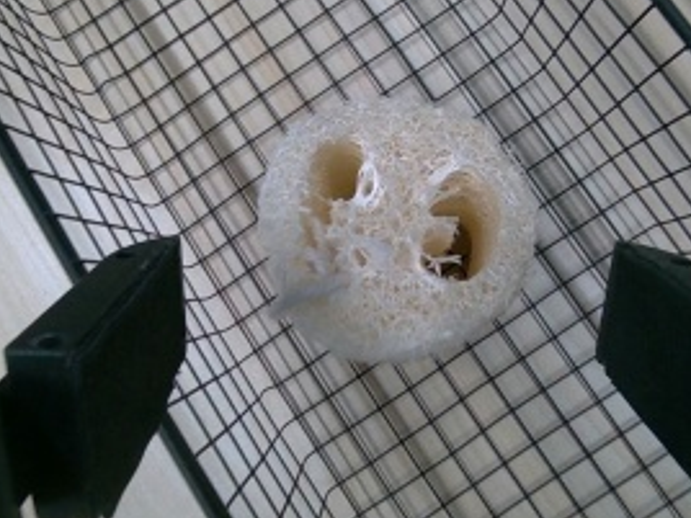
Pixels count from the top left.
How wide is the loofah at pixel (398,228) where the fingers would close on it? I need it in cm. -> approximately 5.9 cm
